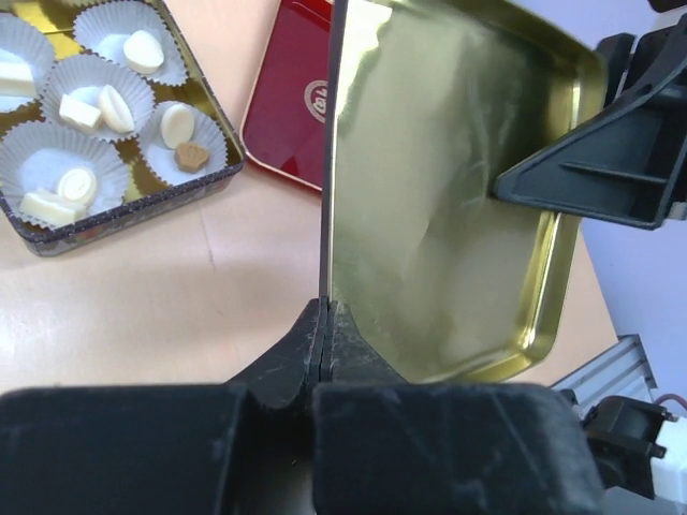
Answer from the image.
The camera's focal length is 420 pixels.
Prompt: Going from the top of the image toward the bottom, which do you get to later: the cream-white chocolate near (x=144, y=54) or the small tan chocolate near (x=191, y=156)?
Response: the small tan chocolate

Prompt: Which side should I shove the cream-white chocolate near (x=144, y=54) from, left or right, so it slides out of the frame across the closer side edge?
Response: right

